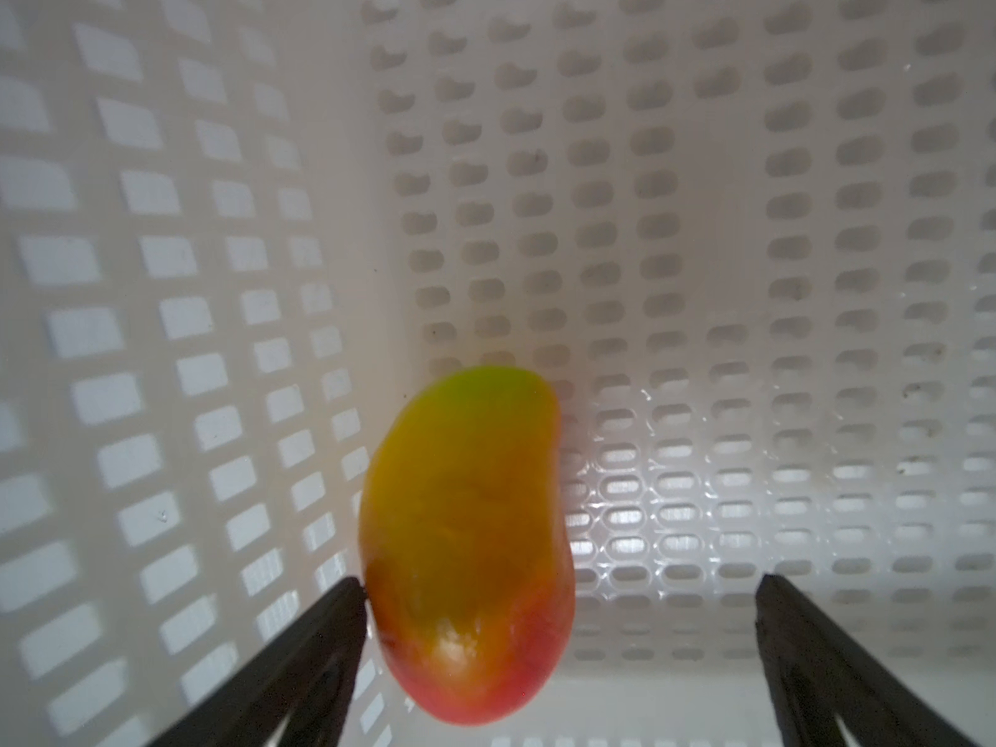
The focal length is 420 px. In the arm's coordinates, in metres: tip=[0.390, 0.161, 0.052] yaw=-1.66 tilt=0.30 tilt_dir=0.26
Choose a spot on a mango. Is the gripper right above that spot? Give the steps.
Mango: at (465, 549)
Going straight down, the gripper lands at: (556, 601)
Gap right in the image ≈ -0.018 m
Gap up in the image ≈ 0.017 m
Image right, in the arm's axes = (cos(yaw), sin(yaw)) = (cos(-1.66), sin(-1.66)) = (-0.089, -0.996)
Image up, in the arm's axes = (-sin(yaw), cos(yaw)) = (0.996, -0.089)
Move = gap right * image right + gap up * image up = -0.018 * (-0.089, -0.996) + 0.017 * (0.996, -0.089) = (0.019, 0.016) m
Target = tip + move = (0.390, 0.161) + (0.019, 0.016) = (0.409, 0.177) m
Length of the move = sqrt(0.019^2 + 0.016^2) = 0.025 m
Lined up (within 0.02 m)? 0.025 >= 0.02, so no
